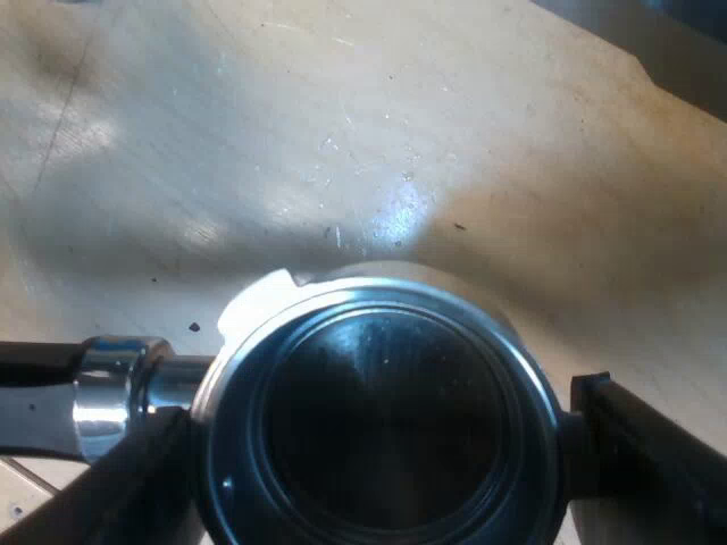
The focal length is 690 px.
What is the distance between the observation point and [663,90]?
0.213m

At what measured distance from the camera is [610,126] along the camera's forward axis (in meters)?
0.217

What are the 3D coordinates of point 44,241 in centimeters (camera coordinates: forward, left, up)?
(26.4, 12.4, 1.7)

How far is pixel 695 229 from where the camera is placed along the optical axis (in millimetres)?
218

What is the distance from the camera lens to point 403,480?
0.122 m

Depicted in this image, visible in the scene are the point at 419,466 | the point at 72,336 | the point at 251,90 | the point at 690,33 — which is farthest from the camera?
the point at 72,336

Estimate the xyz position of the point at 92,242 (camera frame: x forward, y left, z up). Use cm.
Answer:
(26.0, 10.5, 1.6)

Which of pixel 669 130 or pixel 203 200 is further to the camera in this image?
pixel 203 200

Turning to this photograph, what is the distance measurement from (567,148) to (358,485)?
0.465 feet

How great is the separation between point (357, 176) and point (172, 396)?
0.395ft

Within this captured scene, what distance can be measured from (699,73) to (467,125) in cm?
7.0

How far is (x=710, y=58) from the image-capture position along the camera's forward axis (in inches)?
8.19

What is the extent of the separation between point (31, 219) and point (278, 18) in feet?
0.395

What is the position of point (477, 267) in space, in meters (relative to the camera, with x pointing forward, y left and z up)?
(0.233, -0.035, 0.006)

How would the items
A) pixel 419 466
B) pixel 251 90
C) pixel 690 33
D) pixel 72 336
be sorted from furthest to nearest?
pixel 72 336 > pixel 251 90 > pixel 690 33 > pixel 419 466

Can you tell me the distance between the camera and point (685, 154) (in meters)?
0.215

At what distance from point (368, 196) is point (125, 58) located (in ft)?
0.325

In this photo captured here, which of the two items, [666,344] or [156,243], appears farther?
[156,243]

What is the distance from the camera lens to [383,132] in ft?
0.760

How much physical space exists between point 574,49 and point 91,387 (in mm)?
169

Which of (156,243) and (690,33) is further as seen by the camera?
(156,243)

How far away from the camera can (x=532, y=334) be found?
233mm

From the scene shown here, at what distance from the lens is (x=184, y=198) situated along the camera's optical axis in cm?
25.0
